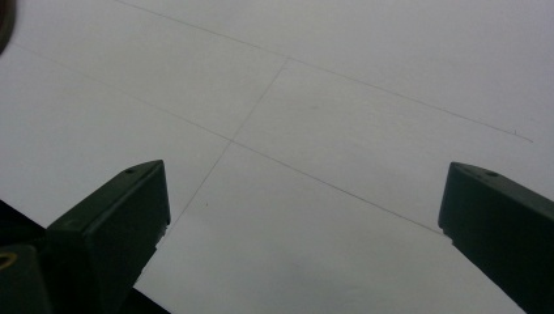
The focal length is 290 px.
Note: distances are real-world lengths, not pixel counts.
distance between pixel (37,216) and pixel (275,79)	19.2cm
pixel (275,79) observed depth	23.2cm
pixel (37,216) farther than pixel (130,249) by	11.6cm
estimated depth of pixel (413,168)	19.1cm
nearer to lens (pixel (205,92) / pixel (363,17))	pixel (205,92)
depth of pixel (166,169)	19.8cm
